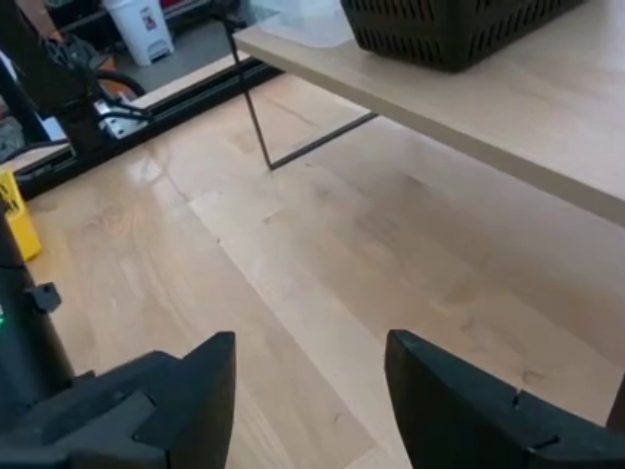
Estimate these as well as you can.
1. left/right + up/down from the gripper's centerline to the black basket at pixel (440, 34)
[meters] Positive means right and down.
0.084, -0.084
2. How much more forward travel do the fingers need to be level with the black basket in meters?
0.184
